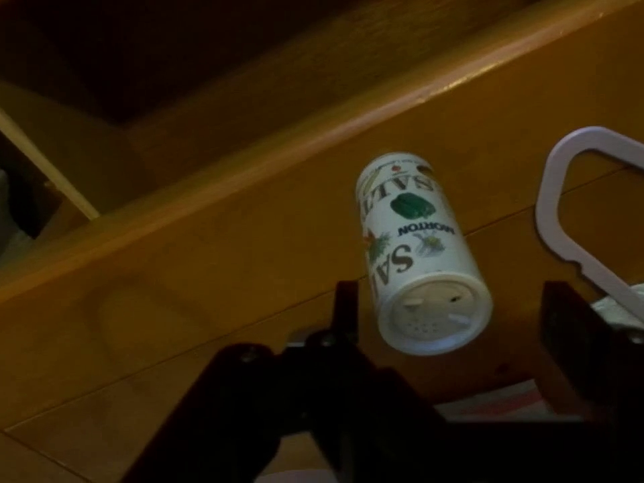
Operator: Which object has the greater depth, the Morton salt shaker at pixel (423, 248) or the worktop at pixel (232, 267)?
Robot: The worktop
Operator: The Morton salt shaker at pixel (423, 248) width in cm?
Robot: About 3.7cm
